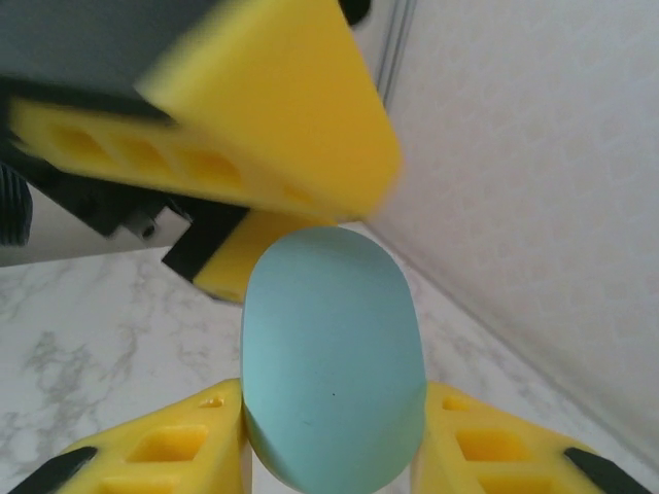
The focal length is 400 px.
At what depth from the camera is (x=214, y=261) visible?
0.134 m

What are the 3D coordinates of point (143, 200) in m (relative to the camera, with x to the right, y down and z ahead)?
(-0.063, -0.016, 0.135)

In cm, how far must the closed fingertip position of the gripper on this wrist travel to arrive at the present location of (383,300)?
2.6

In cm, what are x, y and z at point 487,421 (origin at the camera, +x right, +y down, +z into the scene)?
(2.8, 3.1, 7.2)

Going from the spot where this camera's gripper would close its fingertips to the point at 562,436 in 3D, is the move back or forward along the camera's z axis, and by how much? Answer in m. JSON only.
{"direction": "back", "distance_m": 0.026}

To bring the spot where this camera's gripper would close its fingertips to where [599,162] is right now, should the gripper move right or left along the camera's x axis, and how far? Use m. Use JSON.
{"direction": "right", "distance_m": 0.340}

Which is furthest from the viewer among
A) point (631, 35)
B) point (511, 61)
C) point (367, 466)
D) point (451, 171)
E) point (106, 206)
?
point (451, 171)

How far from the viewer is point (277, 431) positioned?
7.9cm

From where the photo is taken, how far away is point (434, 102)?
2.372 ft

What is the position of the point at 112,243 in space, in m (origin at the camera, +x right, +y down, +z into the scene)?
(-0.389, -0.006, 0.713)

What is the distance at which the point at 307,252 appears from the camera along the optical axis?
0.096 m

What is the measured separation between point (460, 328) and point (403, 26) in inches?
22.12

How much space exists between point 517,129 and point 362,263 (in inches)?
23.36

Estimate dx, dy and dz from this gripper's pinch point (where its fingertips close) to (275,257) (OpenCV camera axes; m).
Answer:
(-0.014, -0.033, 0.001)

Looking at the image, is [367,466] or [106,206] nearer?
[367,466]

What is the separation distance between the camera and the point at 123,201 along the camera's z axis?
0.131 metres

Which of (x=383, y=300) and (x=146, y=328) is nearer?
(x=383, y=300)

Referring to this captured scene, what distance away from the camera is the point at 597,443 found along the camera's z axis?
1.638 feet

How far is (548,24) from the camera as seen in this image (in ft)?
1.751

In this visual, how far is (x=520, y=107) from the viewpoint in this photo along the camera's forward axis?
1.921 ft

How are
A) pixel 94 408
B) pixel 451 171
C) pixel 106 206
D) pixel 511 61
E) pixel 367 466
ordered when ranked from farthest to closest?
pixel 451 171
pixel 511 61
pixel 94 408
pixel 106 206
pixel 367 466

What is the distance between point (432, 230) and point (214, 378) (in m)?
0.486

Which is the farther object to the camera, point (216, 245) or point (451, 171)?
point (451, 171)

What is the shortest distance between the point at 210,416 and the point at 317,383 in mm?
22

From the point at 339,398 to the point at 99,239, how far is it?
73.6cm

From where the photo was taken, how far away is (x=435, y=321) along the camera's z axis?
651 mm

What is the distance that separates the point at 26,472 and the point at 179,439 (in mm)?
418
